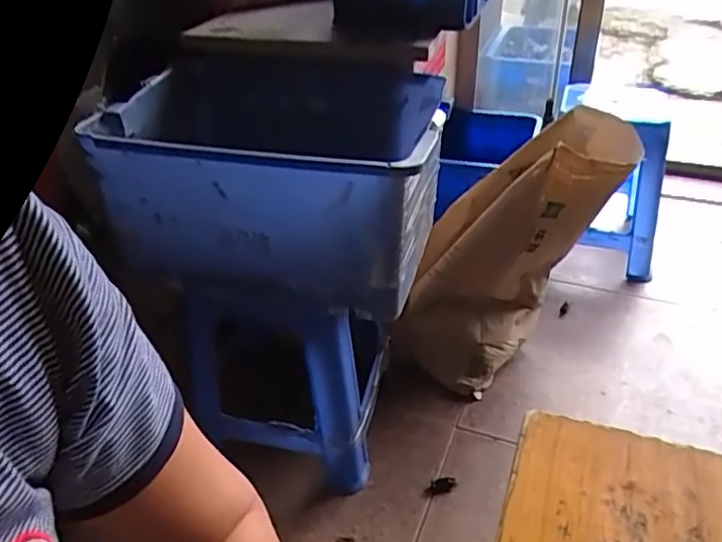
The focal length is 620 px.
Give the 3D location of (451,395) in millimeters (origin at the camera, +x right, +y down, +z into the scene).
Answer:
(204, 281, 1403)

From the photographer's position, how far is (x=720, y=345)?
1500mm

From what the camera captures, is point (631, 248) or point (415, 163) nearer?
point (415, 163)

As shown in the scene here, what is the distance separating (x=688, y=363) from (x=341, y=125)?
104.0cm

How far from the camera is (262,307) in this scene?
98.9cm

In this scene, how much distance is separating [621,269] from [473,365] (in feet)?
2.028

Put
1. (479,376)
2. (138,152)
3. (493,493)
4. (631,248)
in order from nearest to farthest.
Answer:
(138,152), (493,493), (479,376), (631,248)

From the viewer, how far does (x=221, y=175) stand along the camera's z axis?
0.800 meters

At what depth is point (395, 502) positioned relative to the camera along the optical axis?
1.221 meters

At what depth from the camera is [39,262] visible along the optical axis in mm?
216

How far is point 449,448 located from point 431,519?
0.521ft

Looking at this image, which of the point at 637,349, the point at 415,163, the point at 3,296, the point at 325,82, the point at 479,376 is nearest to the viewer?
the point at 3,296

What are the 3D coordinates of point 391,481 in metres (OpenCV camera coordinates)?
(0.062, 0.425, 1.257)

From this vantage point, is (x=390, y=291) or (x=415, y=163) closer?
(x=415, y=163)

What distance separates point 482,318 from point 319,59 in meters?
0.683

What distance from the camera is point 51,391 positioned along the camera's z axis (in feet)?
0.719

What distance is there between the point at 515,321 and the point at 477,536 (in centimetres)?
49.9

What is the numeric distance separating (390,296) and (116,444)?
0.657 meters

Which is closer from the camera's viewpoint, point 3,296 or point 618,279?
point 3,296

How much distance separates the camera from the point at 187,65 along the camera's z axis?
101.6 centimetres

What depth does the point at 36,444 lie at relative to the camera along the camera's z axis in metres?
0.215

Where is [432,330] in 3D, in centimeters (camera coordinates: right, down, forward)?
(16.4, 13.6, 143.7)

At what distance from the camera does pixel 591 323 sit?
1.626 m
